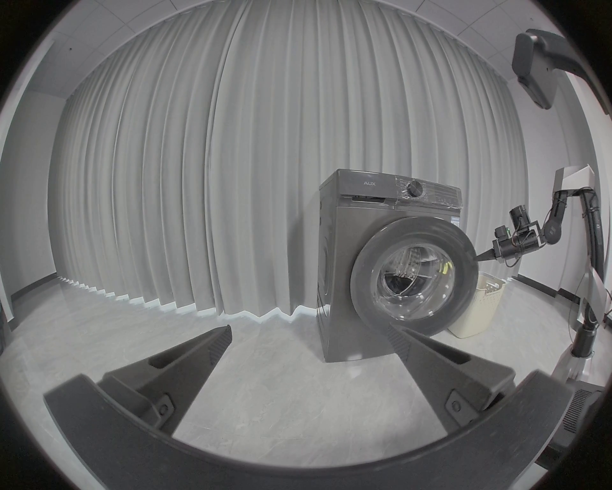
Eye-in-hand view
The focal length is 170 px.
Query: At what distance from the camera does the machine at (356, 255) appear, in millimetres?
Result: about 565mm
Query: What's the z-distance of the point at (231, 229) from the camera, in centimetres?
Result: about 92.9cm
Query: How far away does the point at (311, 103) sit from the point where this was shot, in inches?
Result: about 32.0in
